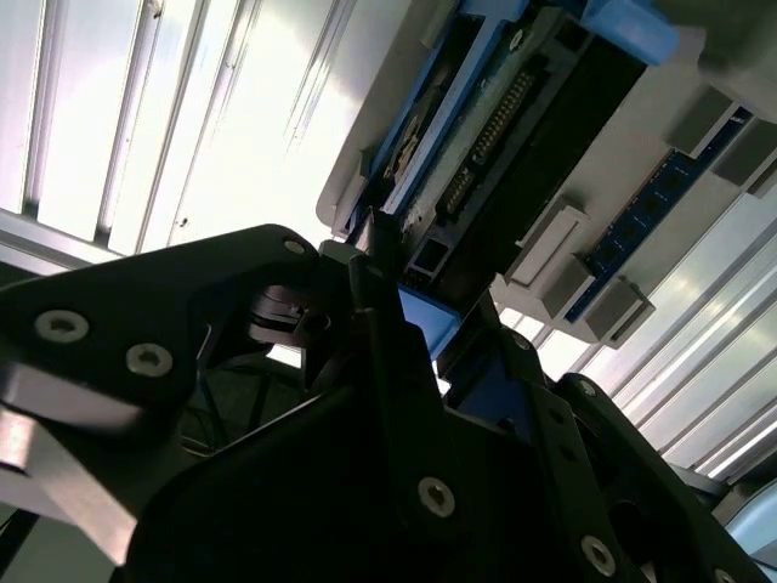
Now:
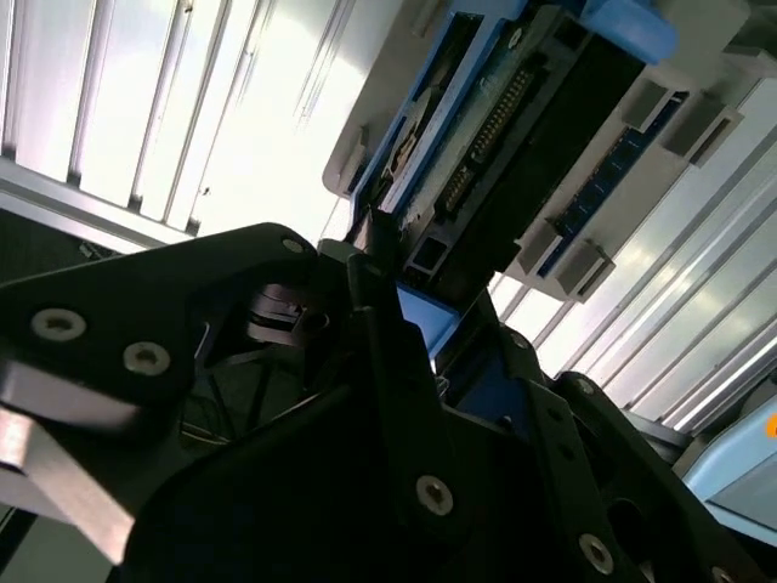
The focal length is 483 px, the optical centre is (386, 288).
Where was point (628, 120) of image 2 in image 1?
[673, 142]
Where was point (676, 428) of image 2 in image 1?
[711, 475]
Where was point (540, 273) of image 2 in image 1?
[569, 318]
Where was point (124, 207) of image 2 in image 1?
[89, 241]
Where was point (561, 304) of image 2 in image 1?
[589, 345]
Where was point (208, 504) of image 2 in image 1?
on the gripper
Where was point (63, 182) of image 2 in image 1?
[18, 214]
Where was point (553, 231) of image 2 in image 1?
[583, 269]
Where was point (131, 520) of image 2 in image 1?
on the gripper
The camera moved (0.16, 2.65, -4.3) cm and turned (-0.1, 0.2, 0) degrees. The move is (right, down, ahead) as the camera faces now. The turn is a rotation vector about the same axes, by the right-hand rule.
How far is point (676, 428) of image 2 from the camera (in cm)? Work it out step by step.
Match in image 1: (711, 475)
Lens distortion: small
Corrected for the turn = (711, 475) rotated by (0.1, -0.2, 0) degrees = (708, 474)
Parallax in y = 474 - 428 = 46 px
Pixels from centre = 474 - 288 = 186 px
Depth = (focal length * move down - pixels from centre * move ahead) / parallax = (483 * 2.65 - 186 * (-4.3)) / 46 = (1279.95 - (-799.8)) / 46 = 2079.75 / 46 = 45.2 cm
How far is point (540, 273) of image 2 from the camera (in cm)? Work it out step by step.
Match in image 1: (569, 318)
Lens distortion: small
Corrected for the turn = (569, 318) rotated by (0.1, -0.2, 0) degrees = (567, 317)
Parallax in y = 317 - 273 = 44 px
Pixels from centre = 317 - 288 = 29 px
Depth = (focal length * move down - pixels from centre * move ahead) / parallax = (483 * 2.65 - 29 * (-4.3)) / 44 = (1279.95 - (-124.7)) / 44 = 1404.65 / 44 = 31.9 cm
